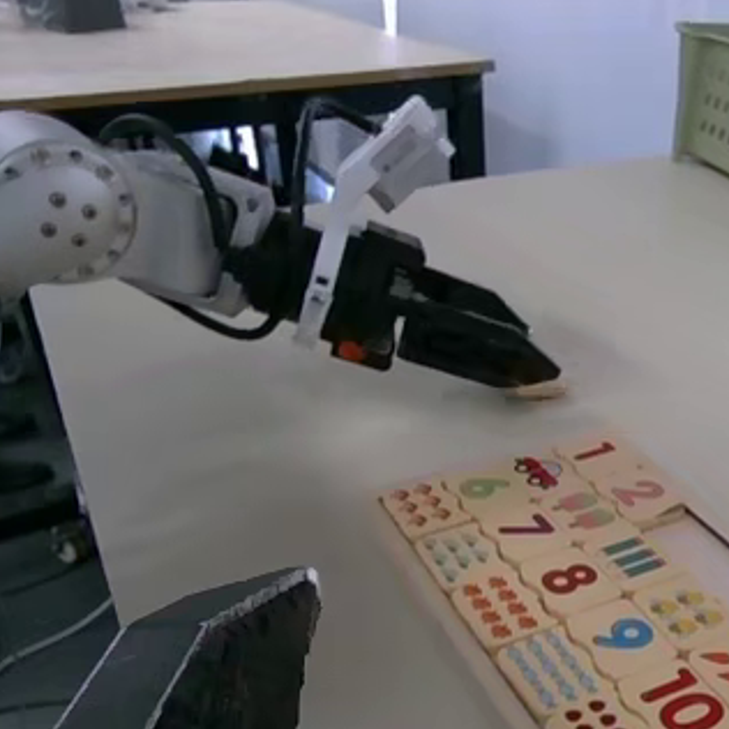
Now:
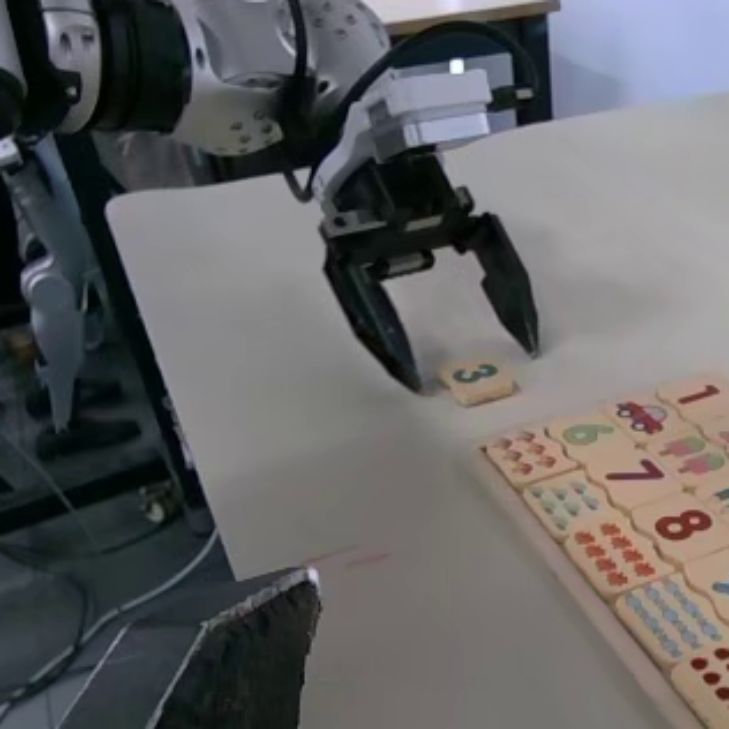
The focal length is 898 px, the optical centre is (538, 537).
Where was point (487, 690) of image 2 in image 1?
out of view
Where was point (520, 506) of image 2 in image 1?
[412, 558]
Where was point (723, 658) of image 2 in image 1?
[597, 710]
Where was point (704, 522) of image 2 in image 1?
[589, 576]
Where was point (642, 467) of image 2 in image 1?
[534, 521]
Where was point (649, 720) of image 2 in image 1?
out of view
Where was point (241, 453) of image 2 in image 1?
[136, 497]
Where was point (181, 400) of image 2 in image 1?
[79, 441]
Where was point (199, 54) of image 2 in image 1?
moved
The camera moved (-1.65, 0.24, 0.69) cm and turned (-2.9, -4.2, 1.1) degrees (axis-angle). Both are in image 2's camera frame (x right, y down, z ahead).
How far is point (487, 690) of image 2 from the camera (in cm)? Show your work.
Match in image 1: out of view, so can't triangulate
Depth ≈ 27.7 cm
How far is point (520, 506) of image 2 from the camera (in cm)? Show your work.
Match in image 1: (412, 558)
Lens distortion: small
Without the rotation = (412, 558) rotated by (2.9, 4.2, -1.1) degrees = (479, 514)
Disparity in x = 479 − 520 = -41 px
Pixels from centre = 479 − 538 = -59 px
Depth = (focal length × move right − pixels from centre × move ahead) ÷ disparity = (898 × (-1.65) − (-59) × 0.69) ÷ (-41) = (-1481.7 − (-40.71)) ÷ (-41) = -1440.99 ÷ (-41) = 35.1 cm
